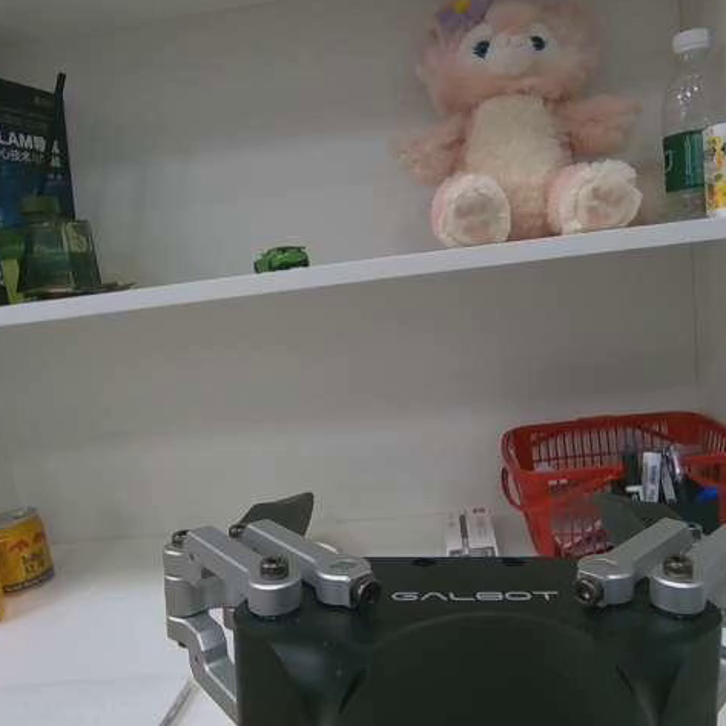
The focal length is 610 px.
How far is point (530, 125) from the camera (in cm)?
60.0
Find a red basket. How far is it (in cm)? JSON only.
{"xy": [550, 456], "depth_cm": 78.1}
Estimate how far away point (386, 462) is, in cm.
81.5
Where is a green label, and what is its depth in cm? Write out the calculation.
Location: (683, 149)
Edge pixels: (682, 133), (685, 189)
Apparent size = √((685 − 682)² + (189 − 133)²) = 56 px
True size ≈ 5.4 cm
Distance from the camera = focal length × true size / apparent size = 610 × 5.4 / 56 = 58.8 cm
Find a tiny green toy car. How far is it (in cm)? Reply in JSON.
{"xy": [280, 258], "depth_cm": 58.3}
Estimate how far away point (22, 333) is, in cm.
82.8
